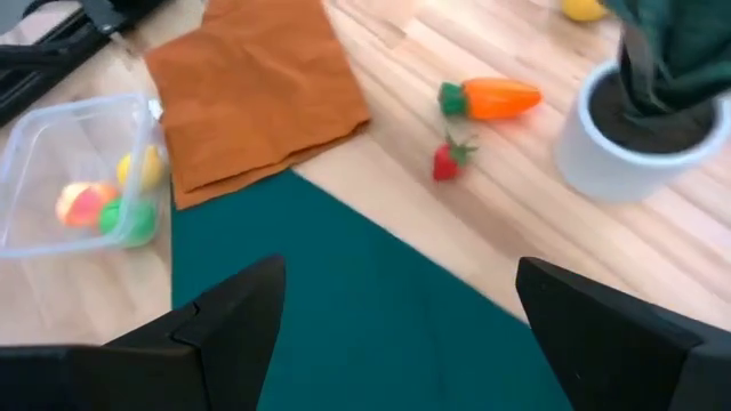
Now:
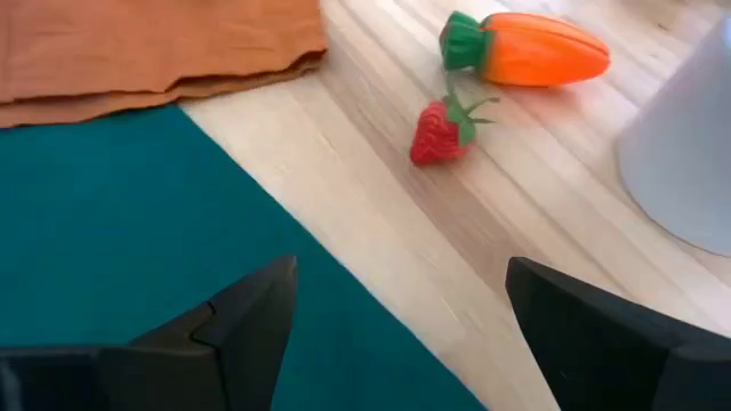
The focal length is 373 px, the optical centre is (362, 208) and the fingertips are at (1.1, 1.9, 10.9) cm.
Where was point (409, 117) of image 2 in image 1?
[427, 150]
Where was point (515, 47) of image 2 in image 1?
[484, 99]
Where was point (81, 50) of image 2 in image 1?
[227, 146]
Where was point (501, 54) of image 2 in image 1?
[476, 104]
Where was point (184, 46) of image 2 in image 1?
[284, 131]
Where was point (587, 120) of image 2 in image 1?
[534, 132]
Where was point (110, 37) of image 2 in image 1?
[238, 133]
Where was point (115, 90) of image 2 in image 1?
[254, 167]
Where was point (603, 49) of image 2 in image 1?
[536, 91]
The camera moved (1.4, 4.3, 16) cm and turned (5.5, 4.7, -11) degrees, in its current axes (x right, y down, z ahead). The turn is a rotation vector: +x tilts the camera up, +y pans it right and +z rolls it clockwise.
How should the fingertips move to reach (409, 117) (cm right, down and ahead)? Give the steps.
Same point in image 1: (427, 150)
Lens distortion: small
Corrected for the turn = (427, 150) rotated by (-5.5, -4.7, 11) degrees = (402, 197)
Disparity in y = 197 - 117 = 80 px
Pixels from centre = 197 - 208 = -11 px
Depth = (focal length * move down - pixels from centre * move ahead) / disparity = (373 * 4.3 - (-11) * 16) / 80 = (1603.9 - (-176)) / 80 = 1779.9 / 80 = 22.2 cm
Right of the camera = (x - centre x) * depth / focal length = (409 - 362) * 22.2 / 373 = 2.8 cm
Down from the camera = (y - centre y) * depth / focal length = (117 - 208) * 22.2 / 373 = -5.4 cm
Offset = (right, down, depth) - fingertips = (2.8, -5.4, 22.2) - (1.1, 1.9, 10.9) = (1.7, -7.3, 11.3) cm
Between the fingers? no
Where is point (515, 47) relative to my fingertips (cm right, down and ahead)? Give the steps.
Same point in image 1: (484, 99)
Lens distortion: small
Corrected for the turn = (484, 99) rotated by (-5.5, -4.7, 11) degrees = (463, 160)
Disparity in y = 160 - 47 = 113 px
Pixels from centre = 160 - 208 = -48 px
Depth = (focal length * move down - pixels from centre * move ahead) / disparity = (373 * 4.3 - (-48) * 16) / 113 = (1603.9 - (-768)) / 113 = 2371.9 / 113 = 21.0 cm
Right of the camera: about 8.7 cm
Down from the camera: about -9.2 cm
Offset = (right, down, depth) - fingertips = (8.7, -9.2, 21.0) - (1.1, 1.9, 10.9) = (7.6, -11.1, 10.1) cm
Between the fingers? no
